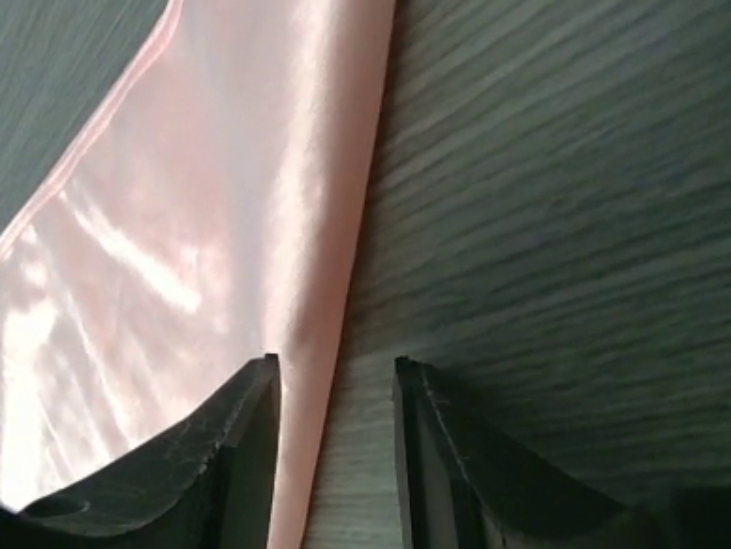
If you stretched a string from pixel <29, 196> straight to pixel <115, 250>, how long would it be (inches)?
3.3 inches.

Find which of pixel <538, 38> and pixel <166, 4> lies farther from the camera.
Pixel <166, 4>.

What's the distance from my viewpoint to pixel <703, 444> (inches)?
4.4 inches.

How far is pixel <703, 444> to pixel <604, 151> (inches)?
1.8 inches.

